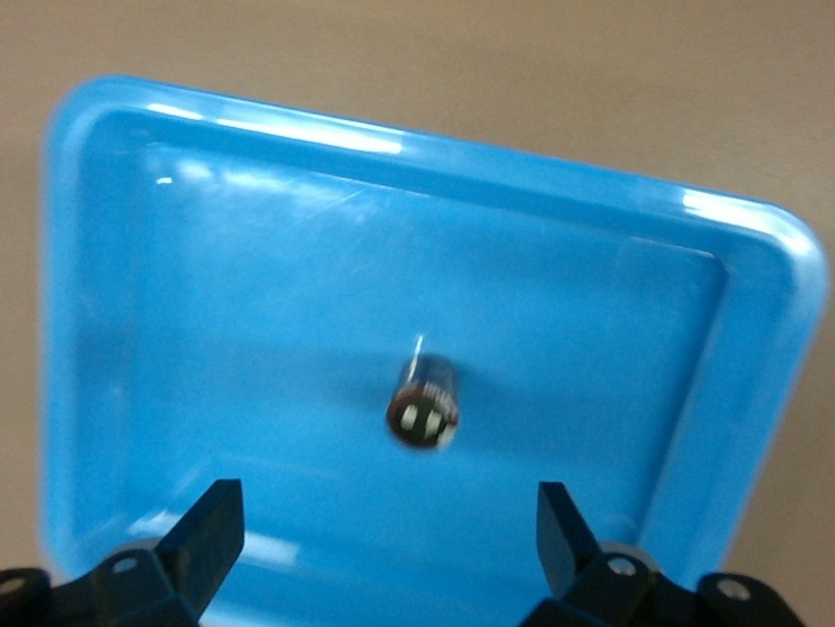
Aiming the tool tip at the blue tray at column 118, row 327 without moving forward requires 14.4cm left and 5.0cm up.
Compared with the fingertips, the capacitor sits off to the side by 1.1cm right.
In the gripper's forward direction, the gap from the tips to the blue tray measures 9.5cm.
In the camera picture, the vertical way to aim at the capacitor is up.
